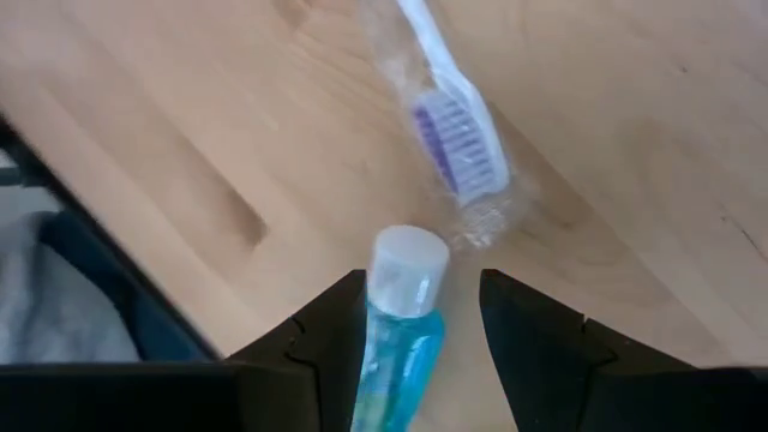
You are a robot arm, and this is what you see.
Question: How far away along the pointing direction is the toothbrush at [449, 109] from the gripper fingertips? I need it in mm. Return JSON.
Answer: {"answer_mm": 24}

